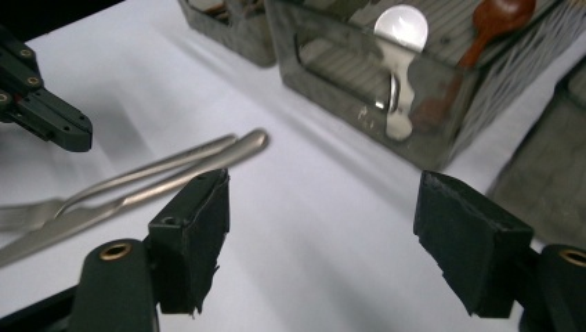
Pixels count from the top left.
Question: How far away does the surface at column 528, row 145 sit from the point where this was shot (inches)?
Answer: 4.9 inches or so.

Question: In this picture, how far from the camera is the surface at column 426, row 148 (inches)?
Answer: Its depth is about 6.7 inches.

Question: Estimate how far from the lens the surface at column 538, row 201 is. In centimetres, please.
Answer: The depth is 13.6 centimetres.

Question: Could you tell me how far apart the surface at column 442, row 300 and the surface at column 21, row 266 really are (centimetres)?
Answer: The distance is about 24.7 centimetres.

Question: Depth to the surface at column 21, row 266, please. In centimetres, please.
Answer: 18.8 centimetres.

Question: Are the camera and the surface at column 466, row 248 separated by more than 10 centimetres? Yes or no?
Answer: No

